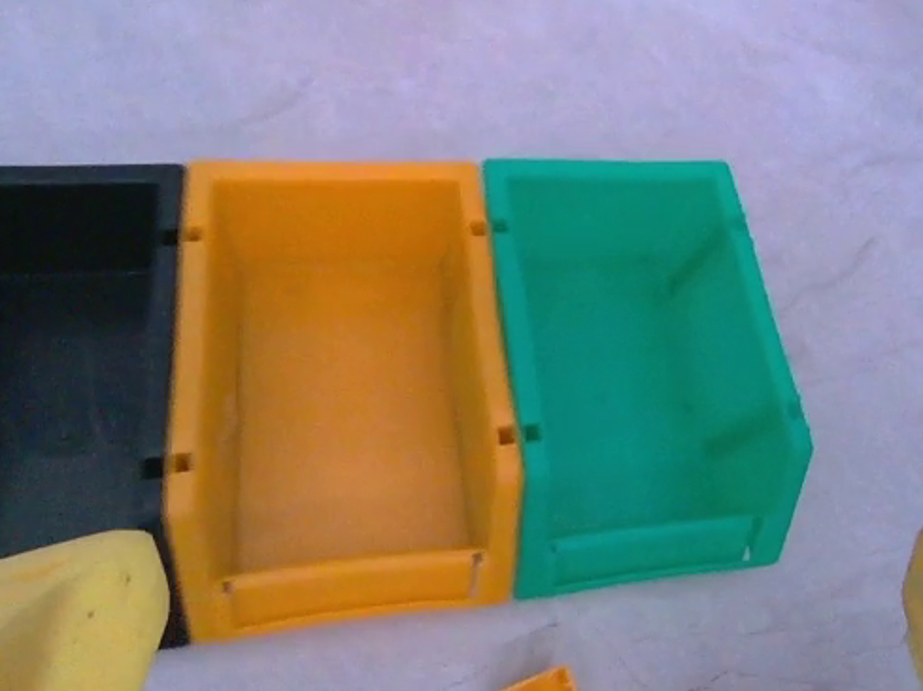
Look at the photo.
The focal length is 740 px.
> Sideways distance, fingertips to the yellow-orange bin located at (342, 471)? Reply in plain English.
Lining my fingers up with the yellow-orange bin located at (342, 471) takes a sideways move of 83 millimeters to the left.
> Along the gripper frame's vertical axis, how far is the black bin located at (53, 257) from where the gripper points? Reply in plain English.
The up/down move of the end effector in its own frame that lines it up with the black bin located at (53, 257) is 60 millimeters down.
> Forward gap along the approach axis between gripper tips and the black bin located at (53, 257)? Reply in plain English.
The axial distance from the jaws to the black bin located at (53, 257) is 237 millimeters.
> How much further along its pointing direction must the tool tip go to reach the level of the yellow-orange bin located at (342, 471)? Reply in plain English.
Ignoring sideways offset, the yellow-orange bin located at (342, 471) is ahead of the fingertips along the gripper's pointing direction by 195 millimeters.
